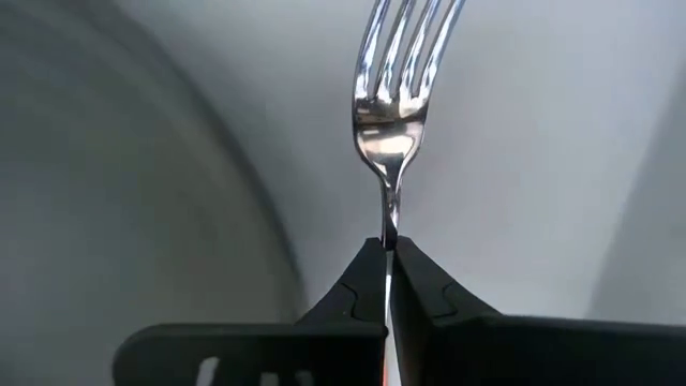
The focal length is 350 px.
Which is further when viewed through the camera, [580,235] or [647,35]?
[580,235]

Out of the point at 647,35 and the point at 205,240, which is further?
the point at 205,240

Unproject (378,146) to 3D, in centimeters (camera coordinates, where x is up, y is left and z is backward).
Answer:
(1.4, -0.9, -10.1)

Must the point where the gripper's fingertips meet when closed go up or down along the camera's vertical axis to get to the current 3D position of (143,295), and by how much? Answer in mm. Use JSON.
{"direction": "down", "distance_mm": 23}

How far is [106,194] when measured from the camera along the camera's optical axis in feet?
0.411

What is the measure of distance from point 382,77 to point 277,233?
67 millimetres

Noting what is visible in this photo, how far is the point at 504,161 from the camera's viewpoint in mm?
112

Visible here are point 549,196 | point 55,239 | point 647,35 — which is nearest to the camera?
point 647,35

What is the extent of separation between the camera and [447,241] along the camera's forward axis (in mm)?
126

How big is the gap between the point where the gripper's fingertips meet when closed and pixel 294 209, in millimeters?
36

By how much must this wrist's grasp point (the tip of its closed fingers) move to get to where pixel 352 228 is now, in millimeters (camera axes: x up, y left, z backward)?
(6, 9, -16)

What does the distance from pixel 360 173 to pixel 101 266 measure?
0.370 feet

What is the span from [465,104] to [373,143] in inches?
1.26

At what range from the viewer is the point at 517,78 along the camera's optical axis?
102 millimetres

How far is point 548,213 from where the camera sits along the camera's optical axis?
4.64 inches

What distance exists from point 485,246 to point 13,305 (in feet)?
0.670

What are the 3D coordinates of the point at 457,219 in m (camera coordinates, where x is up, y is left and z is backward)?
(-0.008, -0.039, -0.122)

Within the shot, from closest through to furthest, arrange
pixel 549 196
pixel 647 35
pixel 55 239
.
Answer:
pixel 647 35
pixel 549 196
pixel 55 239

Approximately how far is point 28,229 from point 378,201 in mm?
139

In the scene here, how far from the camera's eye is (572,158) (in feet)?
0.359

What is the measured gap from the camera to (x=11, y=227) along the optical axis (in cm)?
13.7

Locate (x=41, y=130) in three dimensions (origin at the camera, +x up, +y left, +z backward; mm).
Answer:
(22, 105, -118)

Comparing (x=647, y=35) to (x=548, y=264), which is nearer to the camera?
(x=647, y=35)

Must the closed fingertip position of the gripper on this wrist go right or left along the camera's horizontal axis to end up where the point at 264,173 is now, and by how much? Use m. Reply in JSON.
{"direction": "left", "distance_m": 0.039}

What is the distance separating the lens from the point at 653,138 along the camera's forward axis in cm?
10.2

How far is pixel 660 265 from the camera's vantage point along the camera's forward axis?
0.116 m

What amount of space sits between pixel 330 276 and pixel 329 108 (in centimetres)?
6.4
